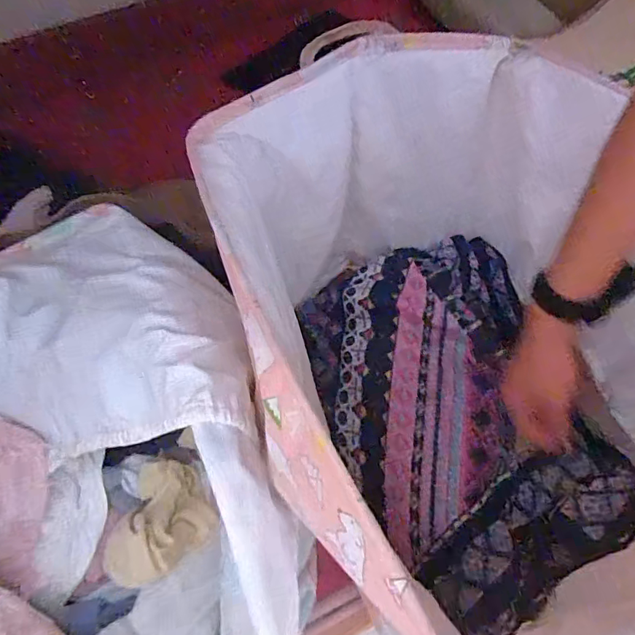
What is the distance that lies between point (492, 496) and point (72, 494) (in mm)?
483

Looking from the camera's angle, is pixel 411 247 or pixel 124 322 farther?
pixel 411 247

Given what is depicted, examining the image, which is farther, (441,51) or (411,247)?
(411,247)

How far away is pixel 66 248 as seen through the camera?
53.6cm

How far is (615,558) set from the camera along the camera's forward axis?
49.4 centimetres

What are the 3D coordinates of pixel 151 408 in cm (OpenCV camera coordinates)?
(-15.8, 8.5, 47.1)

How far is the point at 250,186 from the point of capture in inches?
19.50

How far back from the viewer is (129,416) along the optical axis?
497 millimetres

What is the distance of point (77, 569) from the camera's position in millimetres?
598

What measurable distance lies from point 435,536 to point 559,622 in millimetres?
129

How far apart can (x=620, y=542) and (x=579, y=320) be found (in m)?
0.230

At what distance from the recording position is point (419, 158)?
0.605 m

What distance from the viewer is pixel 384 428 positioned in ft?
1.885

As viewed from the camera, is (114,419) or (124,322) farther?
(114,419)

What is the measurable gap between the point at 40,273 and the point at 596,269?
0.580 metres

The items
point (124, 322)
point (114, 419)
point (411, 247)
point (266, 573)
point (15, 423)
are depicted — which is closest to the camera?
point (266, 573)

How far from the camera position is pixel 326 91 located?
0.498 meters

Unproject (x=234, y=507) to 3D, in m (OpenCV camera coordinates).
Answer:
(-0.068, 0.155, 0.409)

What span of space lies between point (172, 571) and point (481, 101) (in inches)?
25.88

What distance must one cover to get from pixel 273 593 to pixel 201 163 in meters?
0.383

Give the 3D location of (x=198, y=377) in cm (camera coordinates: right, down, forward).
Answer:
(-10.5, 5.2, 43.5)

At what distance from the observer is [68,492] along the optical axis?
0.586 m

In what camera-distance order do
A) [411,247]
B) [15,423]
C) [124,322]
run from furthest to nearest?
[411,247], [15,423], [124,322]
